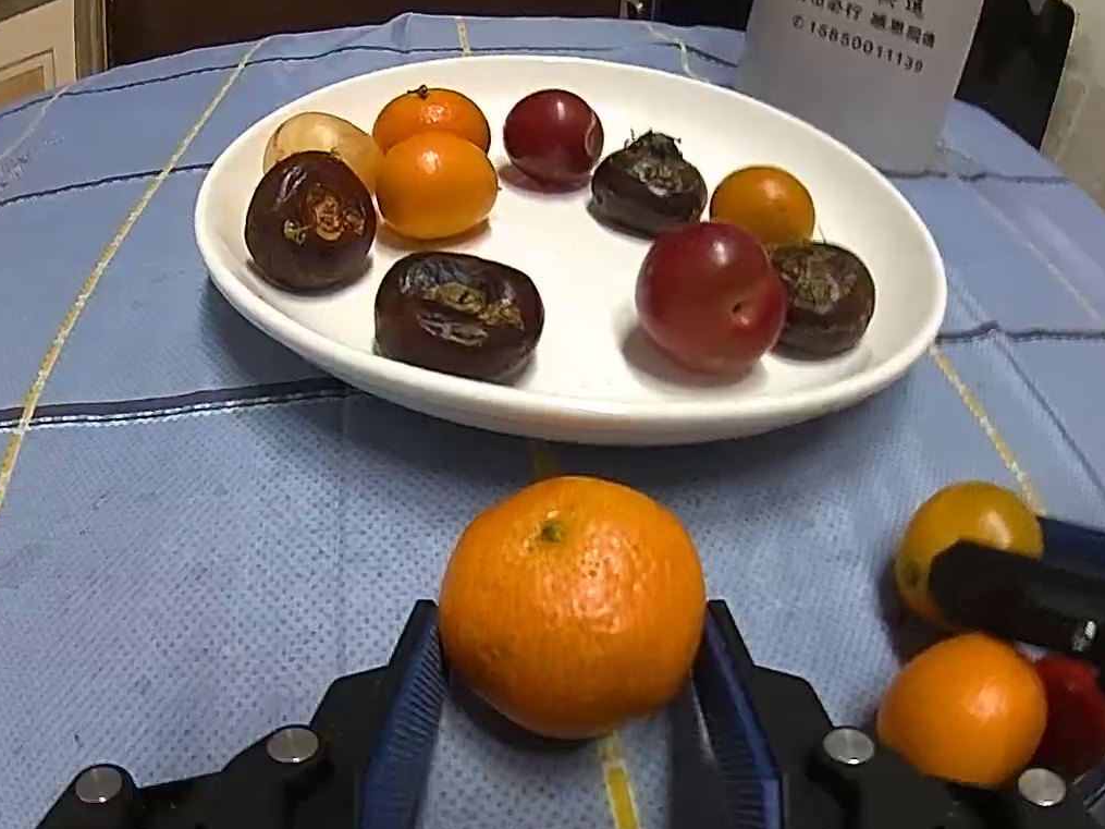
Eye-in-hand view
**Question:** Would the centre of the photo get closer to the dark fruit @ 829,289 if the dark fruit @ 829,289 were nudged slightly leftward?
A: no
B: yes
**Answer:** B

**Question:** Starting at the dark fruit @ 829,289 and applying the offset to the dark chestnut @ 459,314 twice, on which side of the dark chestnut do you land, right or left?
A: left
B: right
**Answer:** A

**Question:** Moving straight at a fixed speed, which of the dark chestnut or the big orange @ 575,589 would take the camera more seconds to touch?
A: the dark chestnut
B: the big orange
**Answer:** A

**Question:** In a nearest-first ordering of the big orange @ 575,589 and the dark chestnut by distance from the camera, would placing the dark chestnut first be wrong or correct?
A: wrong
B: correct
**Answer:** A

